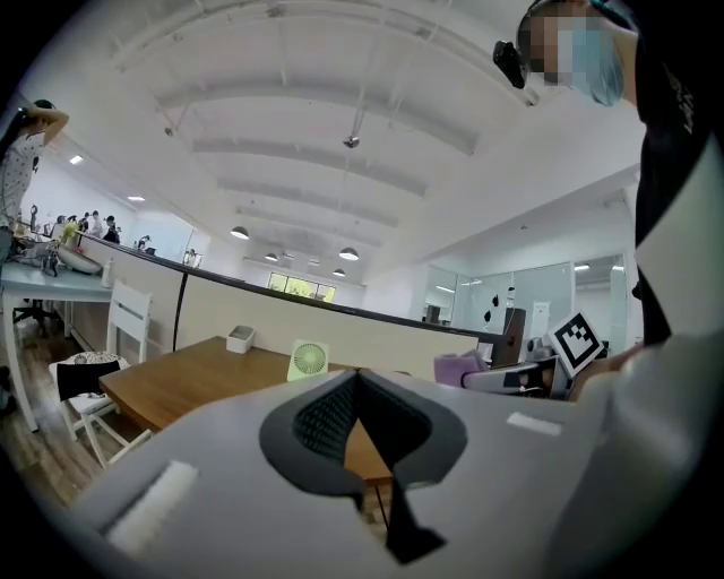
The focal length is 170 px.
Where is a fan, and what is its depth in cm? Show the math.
Position in the image: (310, 356)
Endpoints: (290, 359), (328, 361)
Span in pixels = √((328 - 290)² + (361 - 359)²) = 38 px
True span ≈ 13.1 cm
Distance = focal length × true span / span in pixels = 170 × 13.1 / 38 = 58.6 cm
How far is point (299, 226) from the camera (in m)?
5.151
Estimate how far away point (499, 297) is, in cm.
316.4
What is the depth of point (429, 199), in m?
3.208
